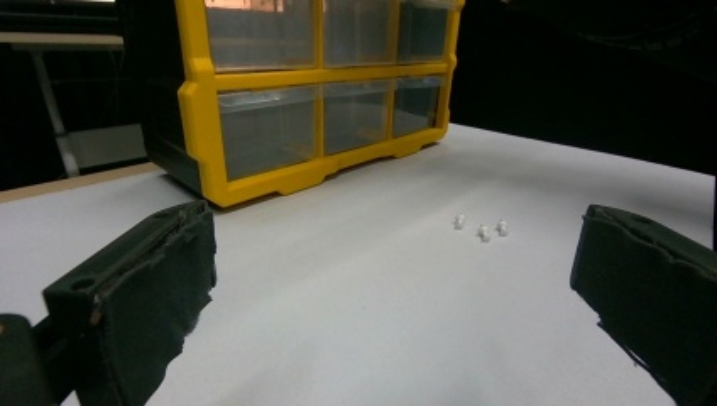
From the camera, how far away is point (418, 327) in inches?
8.60

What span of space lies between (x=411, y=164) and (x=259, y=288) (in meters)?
0.295

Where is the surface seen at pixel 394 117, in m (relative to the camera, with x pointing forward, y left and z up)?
(0.494, -0.049, 0.115)

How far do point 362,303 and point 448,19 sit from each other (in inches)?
17.18

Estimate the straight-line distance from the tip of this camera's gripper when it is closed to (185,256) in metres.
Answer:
0.058

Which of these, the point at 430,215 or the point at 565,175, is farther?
the point at 565,175

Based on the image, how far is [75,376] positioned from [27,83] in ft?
5.606

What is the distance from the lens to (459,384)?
0.602 feet

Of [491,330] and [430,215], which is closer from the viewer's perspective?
[491,330]

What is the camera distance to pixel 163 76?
1.046 feet

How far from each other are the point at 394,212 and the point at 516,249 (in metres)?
0.114

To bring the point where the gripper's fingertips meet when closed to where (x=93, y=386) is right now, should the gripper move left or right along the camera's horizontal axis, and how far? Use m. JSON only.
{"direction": "left", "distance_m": 0.054}

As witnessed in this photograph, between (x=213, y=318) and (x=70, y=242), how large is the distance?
6.24 inches

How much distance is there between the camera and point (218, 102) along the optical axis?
300mm

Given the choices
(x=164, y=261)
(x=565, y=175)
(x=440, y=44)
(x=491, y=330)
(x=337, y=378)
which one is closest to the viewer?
(x=164, y=261)

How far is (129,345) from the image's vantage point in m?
0.064

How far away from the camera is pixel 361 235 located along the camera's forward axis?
12.32 inches

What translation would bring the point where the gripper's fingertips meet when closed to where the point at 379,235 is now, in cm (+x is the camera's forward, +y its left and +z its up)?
(20.1, -0.8, -2.0)

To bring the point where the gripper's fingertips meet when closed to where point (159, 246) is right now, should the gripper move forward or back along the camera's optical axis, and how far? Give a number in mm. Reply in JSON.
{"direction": "back", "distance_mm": 38}

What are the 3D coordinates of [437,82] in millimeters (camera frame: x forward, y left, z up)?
(527, -113, 174)

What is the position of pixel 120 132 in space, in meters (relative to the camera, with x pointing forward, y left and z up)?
(1.550, 1.011, 0.300)

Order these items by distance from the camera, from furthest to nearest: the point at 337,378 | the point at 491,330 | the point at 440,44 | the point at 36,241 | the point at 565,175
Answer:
the point at 440,44, the point at 565,175, the point at 36,241, the point at 491,330, the point at 337,378

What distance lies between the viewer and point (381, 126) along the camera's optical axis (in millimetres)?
479

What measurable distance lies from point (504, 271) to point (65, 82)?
1688 millimetres

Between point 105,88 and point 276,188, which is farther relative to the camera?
point 105,88

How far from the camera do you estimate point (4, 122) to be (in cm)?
125.8

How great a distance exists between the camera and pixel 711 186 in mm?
463
